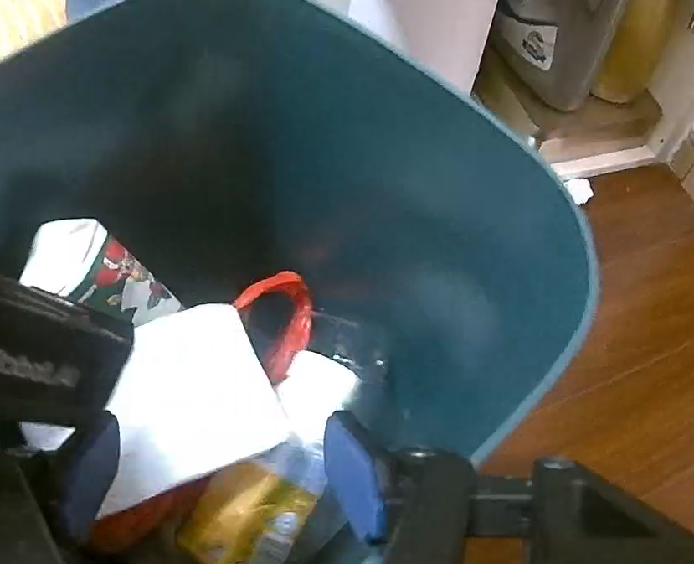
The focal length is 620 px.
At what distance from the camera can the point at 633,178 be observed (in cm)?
87.3

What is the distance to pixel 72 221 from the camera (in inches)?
10.69

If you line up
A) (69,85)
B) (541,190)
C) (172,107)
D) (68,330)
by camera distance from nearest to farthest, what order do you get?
(68,330) < (541,190) < (69,85) < (172,107)

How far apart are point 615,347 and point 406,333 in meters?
0.500

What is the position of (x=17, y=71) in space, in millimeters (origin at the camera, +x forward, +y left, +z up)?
(220, 133, 88)

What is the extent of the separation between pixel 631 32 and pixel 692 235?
31.1 cm

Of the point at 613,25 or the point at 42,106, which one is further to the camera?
the point at 613,25

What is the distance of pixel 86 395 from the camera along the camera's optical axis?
0.364ft

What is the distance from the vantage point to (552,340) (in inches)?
7.63

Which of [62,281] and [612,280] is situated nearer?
[62,281]

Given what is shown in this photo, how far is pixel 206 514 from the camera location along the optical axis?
300 mm

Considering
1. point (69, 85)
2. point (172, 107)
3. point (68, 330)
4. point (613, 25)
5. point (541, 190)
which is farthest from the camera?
point (613, 25)

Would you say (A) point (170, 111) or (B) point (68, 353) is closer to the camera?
(B) point (68, 353)

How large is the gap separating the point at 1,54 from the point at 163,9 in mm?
130

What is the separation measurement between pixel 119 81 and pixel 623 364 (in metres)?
0.663

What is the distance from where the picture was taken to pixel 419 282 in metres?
0.303

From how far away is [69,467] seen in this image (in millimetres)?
97

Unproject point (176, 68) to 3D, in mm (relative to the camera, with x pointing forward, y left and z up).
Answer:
(277, 79, 102)

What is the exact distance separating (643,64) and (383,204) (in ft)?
2.213

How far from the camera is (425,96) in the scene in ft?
0.771

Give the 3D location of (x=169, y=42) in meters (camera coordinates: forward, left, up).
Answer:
(0.266, 0.079, 0.112)

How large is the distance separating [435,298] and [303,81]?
11.9cm

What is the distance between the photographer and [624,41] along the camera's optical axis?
0.723m
